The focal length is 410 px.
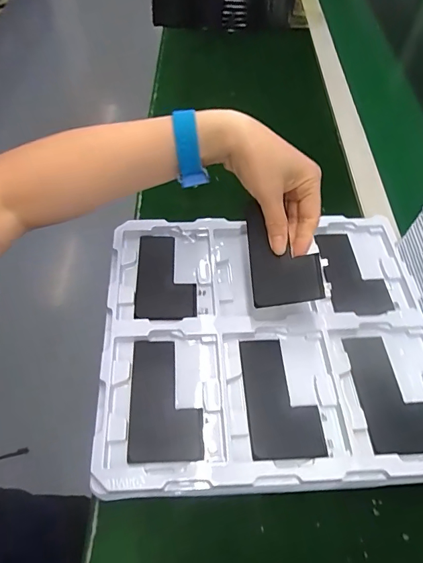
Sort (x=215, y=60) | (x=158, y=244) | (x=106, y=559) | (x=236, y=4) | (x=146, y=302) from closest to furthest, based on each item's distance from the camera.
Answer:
1. (x=106, y=559)
2. (x=146, y=302)
3. (x=158, y=244)
4. (x=236, y=4)
5. (x=215, y=60)

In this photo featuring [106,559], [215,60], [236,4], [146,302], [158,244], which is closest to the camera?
[106,559]

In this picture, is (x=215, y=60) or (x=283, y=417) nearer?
(x=283, y=417)

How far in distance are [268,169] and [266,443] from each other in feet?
0.747

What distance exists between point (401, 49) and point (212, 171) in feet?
4.147

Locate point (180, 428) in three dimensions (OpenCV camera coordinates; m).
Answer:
(-0.026, 0.124, 0.342)

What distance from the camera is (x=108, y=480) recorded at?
1.006ft

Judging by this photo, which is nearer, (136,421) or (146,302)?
(136,421)

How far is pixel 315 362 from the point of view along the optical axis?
378 millimetres

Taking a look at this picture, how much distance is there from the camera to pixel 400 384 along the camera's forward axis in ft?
1.222

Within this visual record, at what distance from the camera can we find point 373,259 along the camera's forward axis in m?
0.455

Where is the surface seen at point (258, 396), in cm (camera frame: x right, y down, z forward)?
(4.2, 10.3, 36.2)

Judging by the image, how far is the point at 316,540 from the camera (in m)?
0.326

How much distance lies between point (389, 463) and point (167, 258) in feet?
0.930

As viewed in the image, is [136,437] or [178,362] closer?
[136,437]

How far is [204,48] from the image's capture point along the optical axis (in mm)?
860

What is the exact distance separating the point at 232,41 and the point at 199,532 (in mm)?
907

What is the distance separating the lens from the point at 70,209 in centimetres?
36.7

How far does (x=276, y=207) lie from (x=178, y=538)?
0.933 ft

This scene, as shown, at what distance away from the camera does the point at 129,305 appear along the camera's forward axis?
408 millimetres

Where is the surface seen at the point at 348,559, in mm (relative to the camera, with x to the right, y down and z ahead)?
(108, 219, 319)

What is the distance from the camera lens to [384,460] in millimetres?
326

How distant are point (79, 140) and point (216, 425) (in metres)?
0.268
